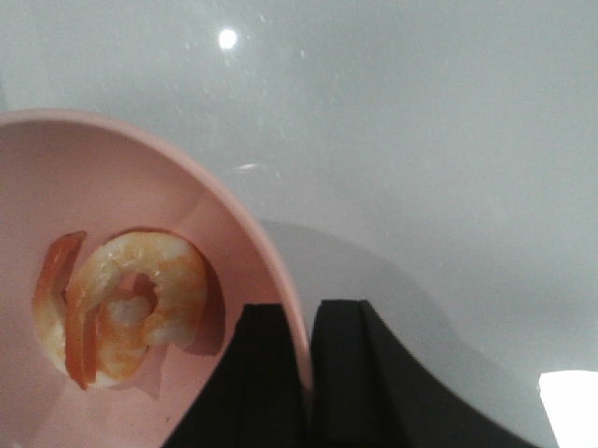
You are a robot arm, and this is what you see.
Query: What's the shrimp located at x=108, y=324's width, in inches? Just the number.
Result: 2.1
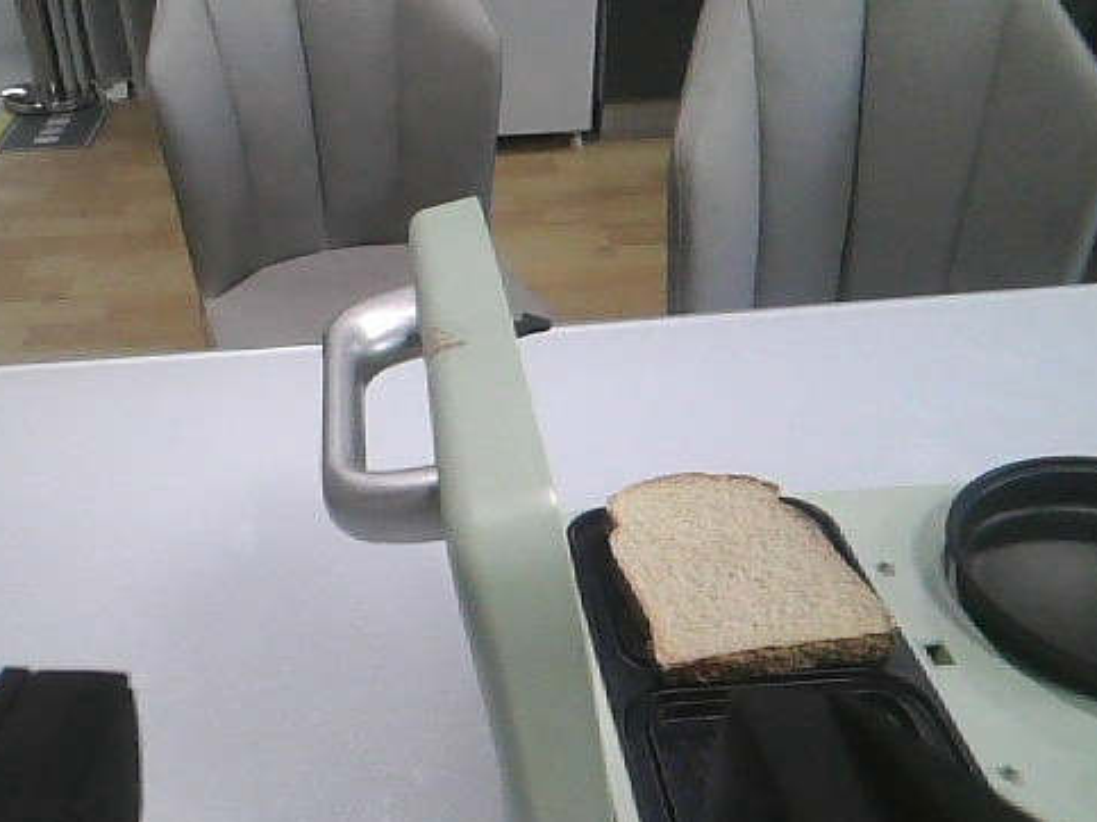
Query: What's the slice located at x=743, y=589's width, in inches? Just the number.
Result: 4.0
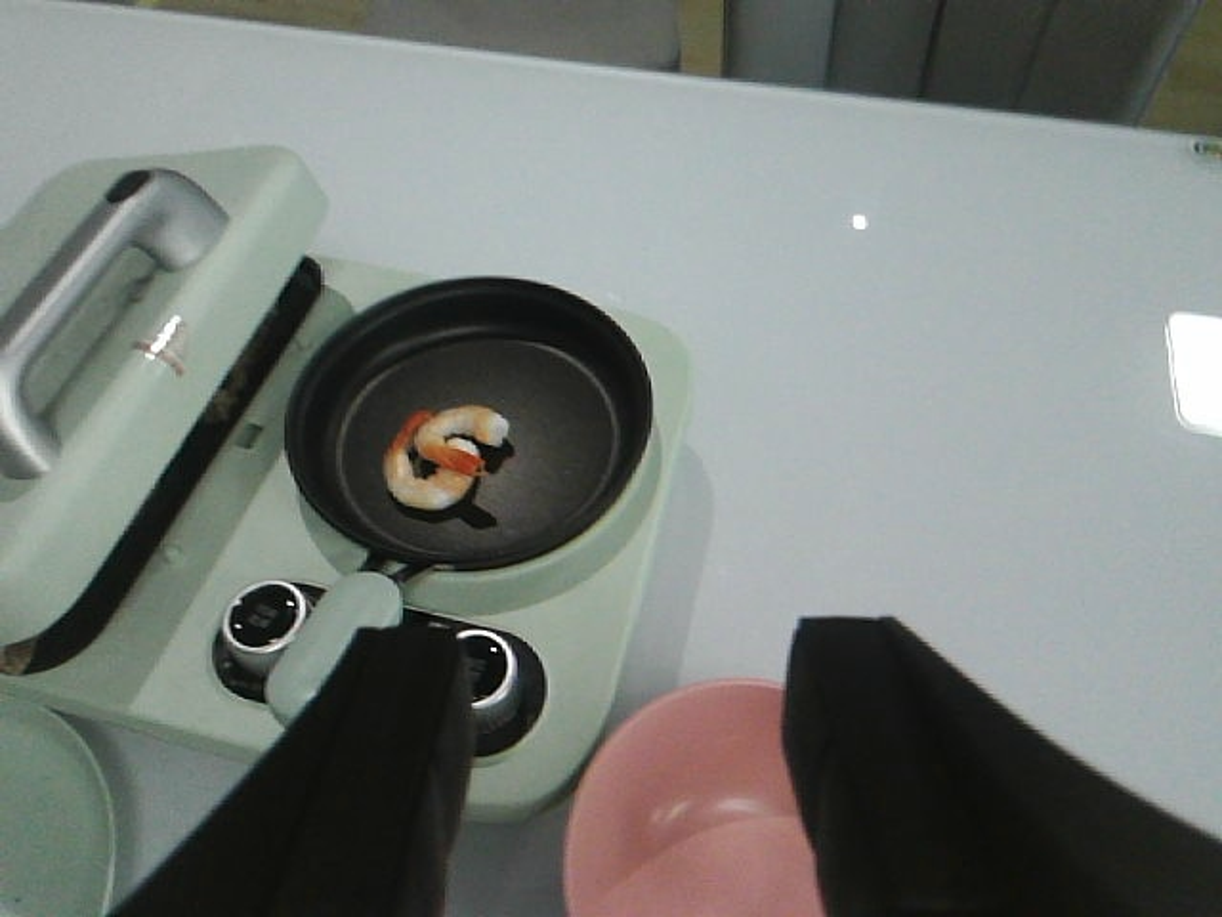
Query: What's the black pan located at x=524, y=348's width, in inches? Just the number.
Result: 6.4
